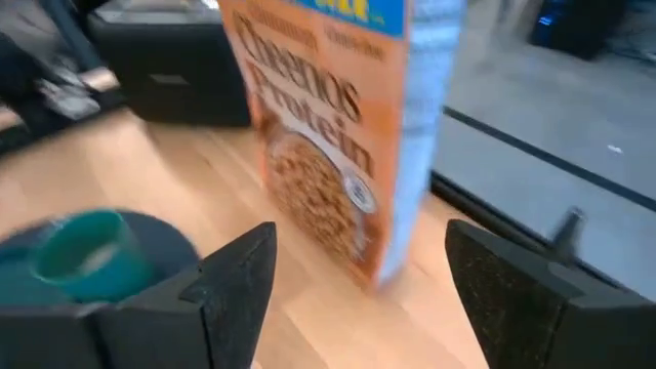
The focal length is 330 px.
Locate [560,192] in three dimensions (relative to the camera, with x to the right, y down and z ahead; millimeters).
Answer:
(1068, 39, 1511)

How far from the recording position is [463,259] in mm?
94

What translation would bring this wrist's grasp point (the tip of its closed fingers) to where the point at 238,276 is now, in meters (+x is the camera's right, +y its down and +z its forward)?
(-0.030, 0.002, -0.037)

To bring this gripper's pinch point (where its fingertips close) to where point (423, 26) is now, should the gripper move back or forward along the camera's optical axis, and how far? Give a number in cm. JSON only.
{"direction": "forward", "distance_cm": 4.3}

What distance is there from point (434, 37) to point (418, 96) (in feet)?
0.103

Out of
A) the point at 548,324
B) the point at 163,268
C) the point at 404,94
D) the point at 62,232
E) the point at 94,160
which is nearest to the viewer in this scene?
the point at 548,324

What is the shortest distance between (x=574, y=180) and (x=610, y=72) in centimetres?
117.4

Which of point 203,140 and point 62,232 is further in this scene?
point 203,140

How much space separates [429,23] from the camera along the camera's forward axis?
0.501ft

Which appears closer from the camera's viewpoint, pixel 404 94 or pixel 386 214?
pixel 404 94

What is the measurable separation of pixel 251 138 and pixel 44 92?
1.218 feet

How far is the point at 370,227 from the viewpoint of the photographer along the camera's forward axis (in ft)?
0.957

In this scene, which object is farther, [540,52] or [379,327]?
[540,52]

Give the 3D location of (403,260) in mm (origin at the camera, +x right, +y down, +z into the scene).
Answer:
(87, 88, 380)

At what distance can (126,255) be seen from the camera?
0.306 m

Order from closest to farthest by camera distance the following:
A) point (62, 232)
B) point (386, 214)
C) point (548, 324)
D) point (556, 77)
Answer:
point (548, 324) < point (386, 214) < point (62, 232) < point (556, 77)

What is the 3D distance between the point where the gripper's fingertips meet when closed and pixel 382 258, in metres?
0.210

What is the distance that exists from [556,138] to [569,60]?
93.5cm

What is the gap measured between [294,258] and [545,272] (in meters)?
0.340

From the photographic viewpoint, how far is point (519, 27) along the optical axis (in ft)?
8.888

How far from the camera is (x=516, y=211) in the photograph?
4.775 ft

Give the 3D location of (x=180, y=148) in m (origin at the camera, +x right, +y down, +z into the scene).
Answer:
(-0.241, -0.059, 0.549)

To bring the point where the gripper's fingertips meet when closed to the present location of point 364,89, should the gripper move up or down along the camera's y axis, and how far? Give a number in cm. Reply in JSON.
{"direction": "up", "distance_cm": 7.4}

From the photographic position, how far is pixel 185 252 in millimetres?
401

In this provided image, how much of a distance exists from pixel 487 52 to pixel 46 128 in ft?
8.753

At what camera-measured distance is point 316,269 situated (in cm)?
38.2

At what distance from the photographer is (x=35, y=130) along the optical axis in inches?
23.05
